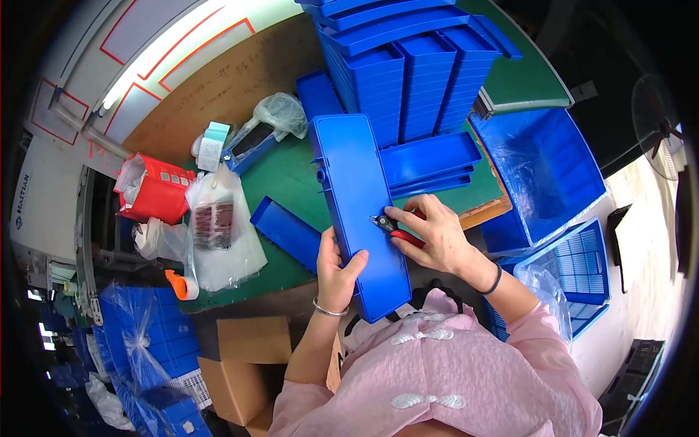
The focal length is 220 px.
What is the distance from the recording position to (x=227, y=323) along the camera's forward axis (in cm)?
68.4

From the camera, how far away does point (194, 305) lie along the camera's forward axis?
587mm

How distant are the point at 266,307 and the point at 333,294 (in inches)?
46.34

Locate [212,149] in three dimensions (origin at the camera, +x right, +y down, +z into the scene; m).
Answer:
(-0.456, -0.236, 0.600)

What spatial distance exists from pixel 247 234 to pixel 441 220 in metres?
0.549

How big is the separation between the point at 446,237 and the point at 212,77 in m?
0.660

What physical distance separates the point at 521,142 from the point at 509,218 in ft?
2.318

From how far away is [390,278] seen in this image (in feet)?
1.085

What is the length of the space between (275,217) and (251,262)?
0.150 metres

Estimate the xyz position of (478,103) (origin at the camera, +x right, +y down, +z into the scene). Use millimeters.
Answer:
(449, -420, 619)

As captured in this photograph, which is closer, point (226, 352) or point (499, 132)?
point (226, 352)

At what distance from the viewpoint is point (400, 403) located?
14.5 centimetres

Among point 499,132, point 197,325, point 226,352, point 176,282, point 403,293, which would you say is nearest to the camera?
point 403,293

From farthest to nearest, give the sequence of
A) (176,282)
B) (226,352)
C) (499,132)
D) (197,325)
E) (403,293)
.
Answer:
1. (197,325)
2. (499,132)
3. (226,352)
4. (176,282)
5. (403,293)

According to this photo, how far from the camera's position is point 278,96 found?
546mm

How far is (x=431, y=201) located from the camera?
285mm

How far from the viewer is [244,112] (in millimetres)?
597

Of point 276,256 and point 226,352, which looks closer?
point 276,256

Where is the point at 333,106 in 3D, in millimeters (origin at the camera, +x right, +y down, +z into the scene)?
(-50, -308, 538)

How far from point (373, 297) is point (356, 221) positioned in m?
0.115

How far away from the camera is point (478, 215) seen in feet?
1.831

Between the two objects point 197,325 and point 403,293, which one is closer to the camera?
point 403,293

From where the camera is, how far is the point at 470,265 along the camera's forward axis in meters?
0.279
